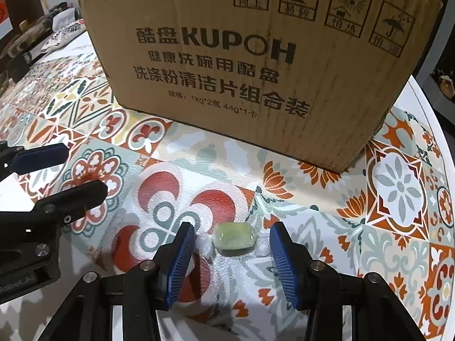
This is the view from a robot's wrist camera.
Of the two, the little pale green wrapped candy and the big cardboard box, the one nearest the camera is the big cardboard box.
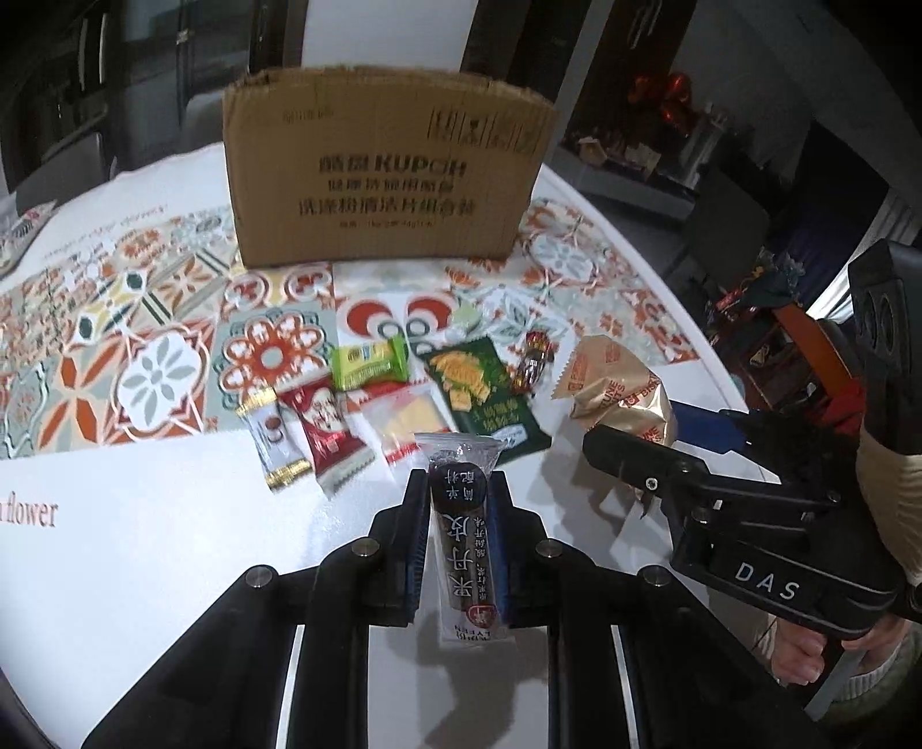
Of the two, the gold-edged candy and the KUPOH cardboard box, the one nearest the camera is the gold-edged candy.
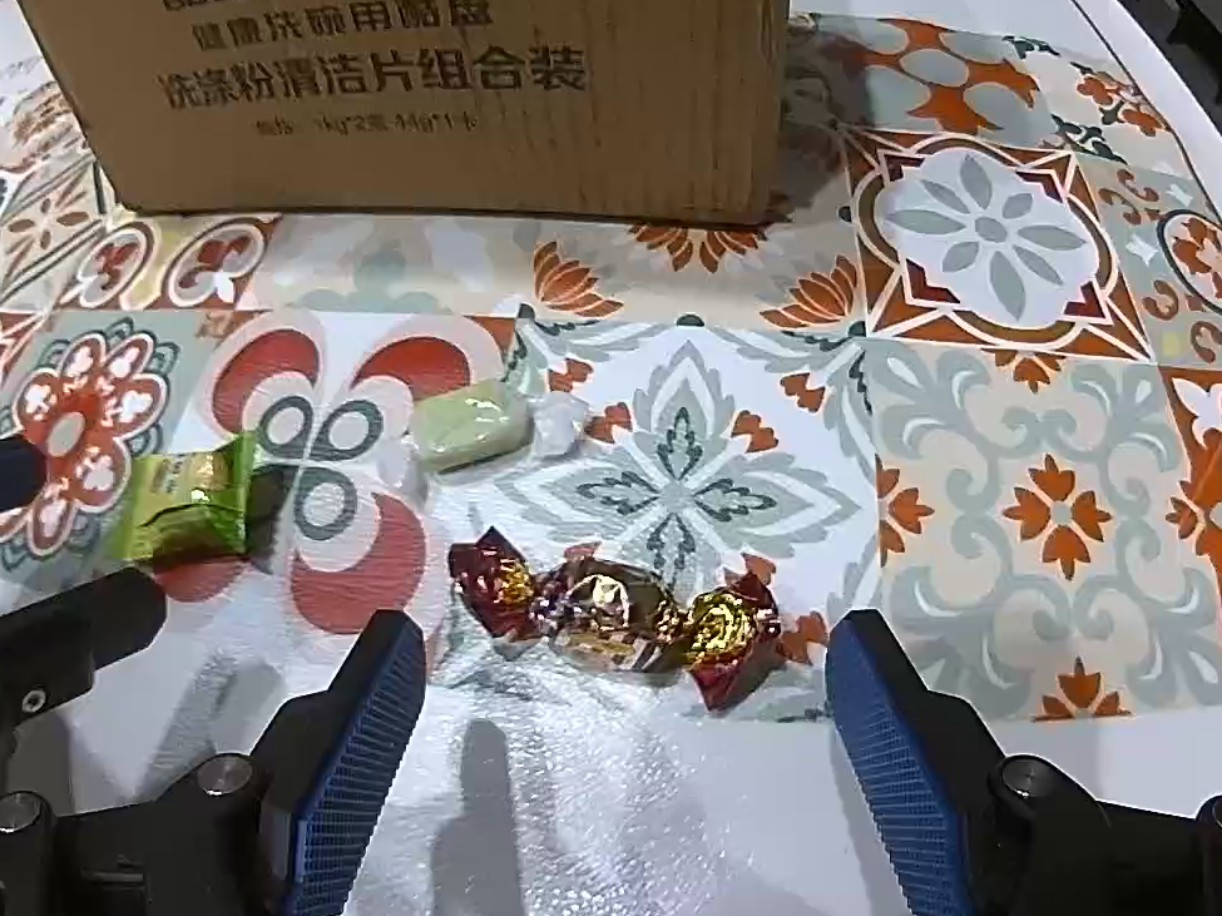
Of the two, the red-gold foil candy near <614, 597> and the green-yellow packet, the one nearest the camera is the red-gold foil candy.
